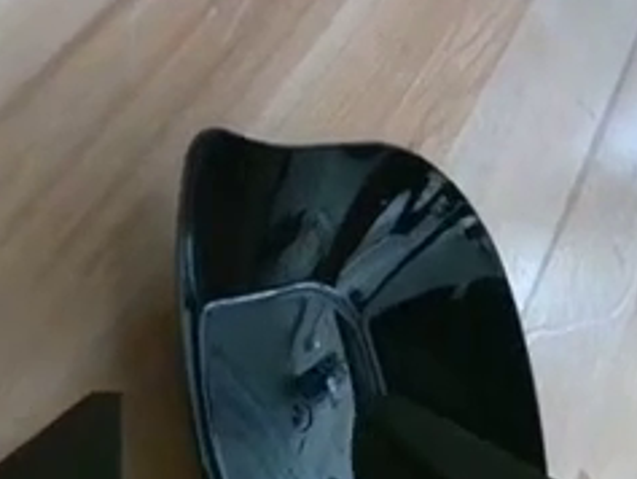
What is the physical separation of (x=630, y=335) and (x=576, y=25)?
91mm

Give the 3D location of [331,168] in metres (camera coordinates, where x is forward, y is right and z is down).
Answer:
(0.141, 0.001, -0.011)

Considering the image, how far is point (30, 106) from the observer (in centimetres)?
12.8

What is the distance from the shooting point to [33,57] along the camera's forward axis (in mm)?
129

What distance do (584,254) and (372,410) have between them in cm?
16.7

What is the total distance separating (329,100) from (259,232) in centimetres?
5.5

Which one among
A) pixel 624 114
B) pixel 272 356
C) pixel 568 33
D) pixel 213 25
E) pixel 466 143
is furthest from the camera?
pixel 624 114

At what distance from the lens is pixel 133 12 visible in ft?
0.478

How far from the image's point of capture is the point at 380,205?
0.489ft

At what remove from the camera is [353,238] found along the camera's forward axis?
14.7 centimetres

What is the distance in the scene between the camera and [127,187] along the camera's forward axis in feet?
0.456

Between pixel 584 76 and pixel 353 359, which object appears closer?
pixel 353 359

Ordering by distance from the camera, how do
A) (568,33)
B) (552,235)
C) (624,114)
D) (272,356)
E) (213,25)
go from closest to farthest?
(272,356) → (213,25) → (552,235) → (568,33) → (624,114)

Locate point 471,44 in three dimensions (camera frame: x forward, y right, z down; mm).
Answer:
(228, 36, -48)

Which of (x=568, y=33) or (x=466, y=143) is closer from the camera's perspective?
(x=466, y=143)

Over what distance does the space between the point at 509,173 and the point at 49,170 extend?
0.135 meters

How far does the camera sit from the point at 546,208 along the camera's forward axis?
243mm

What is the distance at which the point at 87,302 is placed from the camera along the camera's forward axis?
129 mm

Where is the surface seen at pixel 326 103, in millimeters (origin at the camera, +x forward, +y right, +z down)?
(181, 1, -27)

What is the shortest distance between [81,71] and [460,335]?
80 millimetres

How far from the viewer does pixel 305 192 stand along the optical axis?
139mm

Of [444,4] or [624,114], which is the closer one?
[444,4]
